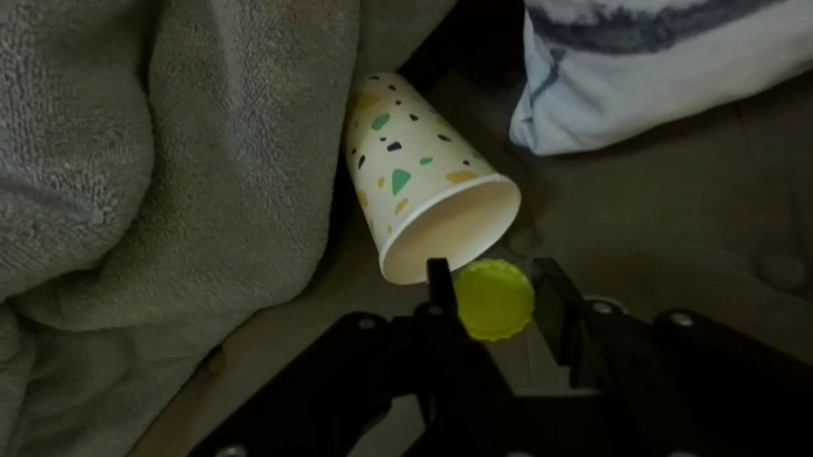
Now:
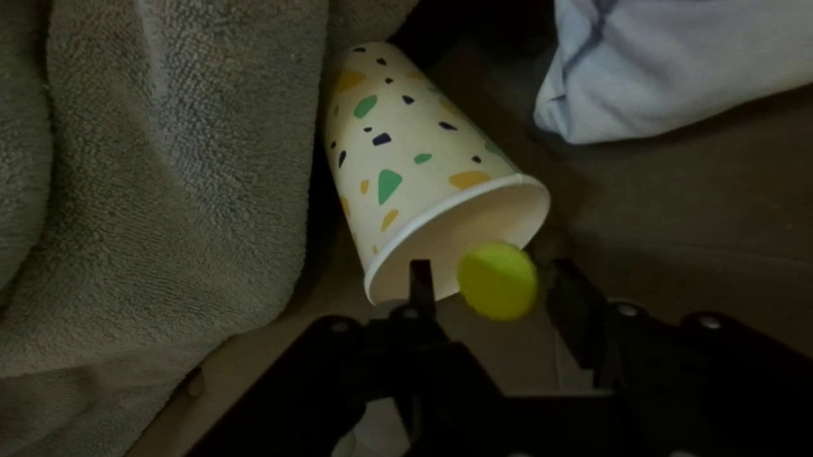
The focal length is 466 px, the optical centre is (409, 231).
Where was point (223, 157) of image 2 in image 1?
[278, 156]
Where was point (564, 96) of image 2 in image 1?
[531, 119]
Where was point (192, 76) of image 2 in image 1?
[262, 95]
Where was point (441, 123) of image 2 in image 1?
[439, 135]
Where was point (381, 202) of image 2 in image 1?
[394, 193]
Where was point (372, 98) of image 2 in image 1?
[386, 115]
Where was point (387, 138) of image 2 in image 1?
[398, 146]
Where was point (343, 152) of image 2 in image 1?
[362, 156]
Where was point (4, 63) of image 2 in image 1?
[124, 81]
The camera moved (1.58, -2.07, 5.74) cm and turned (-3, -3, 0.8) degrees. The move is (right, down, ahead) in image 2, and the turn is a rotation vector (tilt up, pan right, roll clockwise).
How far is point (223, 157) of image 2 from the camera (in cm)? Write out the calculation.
In image 1: (278, 156)
Lens distortion: small
With the camera's turn undone = (278, 156) rotated by (3, 3, -0.8) degrees = (302, 134)
Disparity in x = 302 - 223 = 79 px
Pixels from centre = 302 - 409 = -107 px
Depth = (focal length * move right - pixels from centre * move ahead) / disparity = (466 * 1.58 - (-107) * 5.74) / 79 = (736.28 - (-614.18)) / 79 = 1350.46 / 79 = 17.1 cm
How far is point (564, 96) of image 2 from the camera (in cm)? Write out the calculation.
In image 1: (531, 119)
Lens distortion: small
With the camera's turn undone = (531, 119) rotated by (3, 3, -0.8) degrees = (558, 89)
Disparity in y = 89 - 96 = -7 px, too small to triangulate
Estimated depth ~ 20.8 cm
